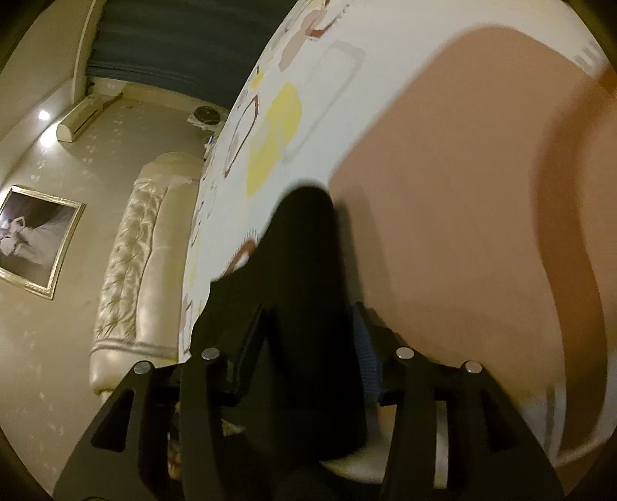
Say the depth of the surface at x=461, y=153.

8.6 cm

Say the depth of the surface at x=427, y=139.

10.3 cm

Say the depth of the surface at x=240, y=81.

229.5 cm

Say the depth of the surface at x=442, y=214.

9.2 cm

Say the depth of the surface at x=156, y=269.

121.4 cm

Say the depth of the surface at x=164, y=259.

126.5 cm

